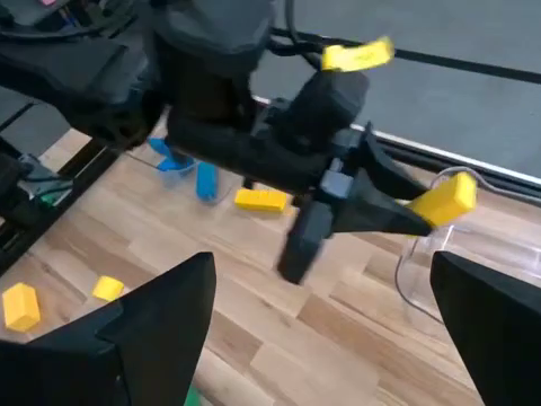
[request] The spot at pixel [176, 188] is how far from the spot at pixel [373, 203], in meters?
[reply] 0.449 meters
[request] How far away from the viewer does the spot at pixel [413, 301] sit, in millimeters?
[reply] 424 millimeters
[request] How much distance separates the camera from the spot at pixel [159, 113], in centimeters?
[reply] 26.7 centimeters
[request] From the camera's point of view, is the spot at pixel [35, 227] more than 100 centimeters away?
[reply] No
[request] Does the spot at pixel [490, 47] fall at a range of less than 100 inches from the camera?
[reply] Yes
